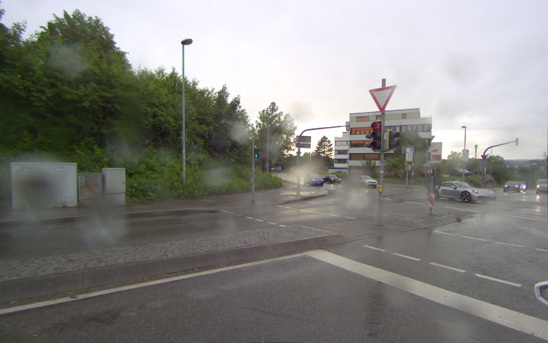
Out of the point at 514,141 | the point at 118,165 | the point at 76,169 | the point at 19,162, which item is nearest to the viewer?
the point at 19,162

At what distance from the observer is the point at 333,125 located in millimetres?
30176

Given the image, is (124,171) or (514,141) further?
(514,141)

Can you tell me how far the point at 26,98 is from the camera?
12.0 meters

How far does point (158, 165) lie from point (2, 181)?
6.88 meters

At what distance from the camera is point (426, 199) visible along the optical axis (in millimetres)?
10079

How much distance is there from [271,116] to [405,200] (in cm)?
4119

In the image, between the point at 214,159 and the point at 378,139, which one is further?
the point at 214,159

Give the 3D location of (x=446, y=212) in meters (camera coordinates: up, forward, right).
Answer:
(-1.34, 10.05, 6.10)

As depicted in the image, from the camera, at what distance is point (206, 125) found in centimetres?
2111

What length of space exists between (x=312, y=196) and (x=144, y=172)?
32.7 feet

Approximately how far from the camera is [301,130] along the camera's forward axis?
29.4 meters

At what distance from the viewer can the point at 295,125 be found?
4937 centimetres

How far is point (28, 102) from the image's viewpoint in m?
12.3

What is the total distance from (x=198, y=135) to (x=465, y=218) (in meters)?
17.7

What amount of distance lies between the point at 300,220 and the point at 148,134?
38.3 feet

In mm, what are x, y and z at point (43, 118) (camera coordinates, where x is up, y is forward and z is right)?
(2346, 12498, -10340)

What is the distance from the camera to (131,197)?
12354mm

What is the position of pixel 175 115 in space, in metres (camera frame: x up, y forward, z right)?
(3.75, 18.98, -6.82)

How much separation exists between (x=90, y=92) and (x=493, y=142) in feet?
145

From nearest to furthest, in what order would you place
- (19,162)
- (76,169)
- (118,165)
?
(19,162) < (76,169) < (118,165)

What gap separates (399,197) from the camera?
34.8 feet
